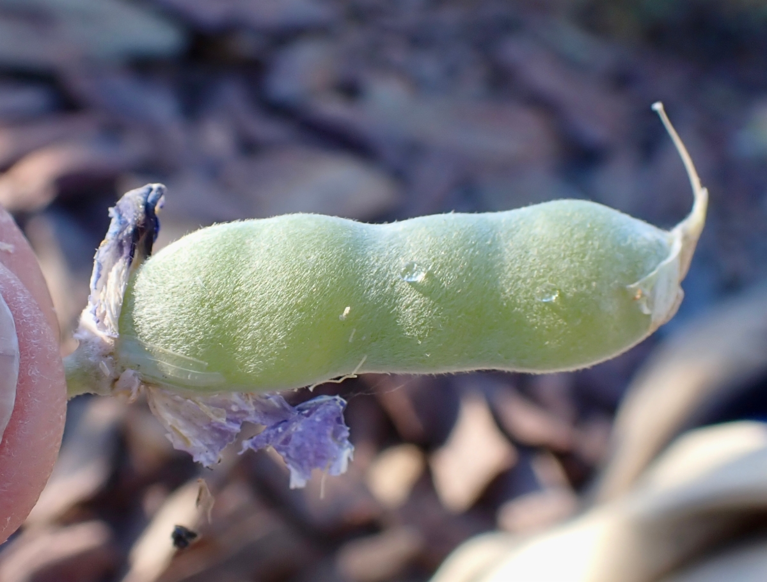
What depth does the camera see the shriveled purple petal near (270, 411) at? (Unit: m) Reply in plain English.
It's about 0.048 meters away.
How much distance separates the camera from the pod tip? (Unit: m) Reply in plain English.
0.049 meters.
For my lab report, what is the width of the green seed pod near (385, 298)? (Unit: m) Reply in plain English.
I'd put it at 0.007 meters.
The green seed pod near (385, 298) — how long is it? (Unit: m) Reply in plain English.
I'd say 0.028 meters.
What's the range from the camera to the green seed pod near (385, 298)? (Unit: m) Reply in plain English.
It's roughly 0.046 meters from the lens.
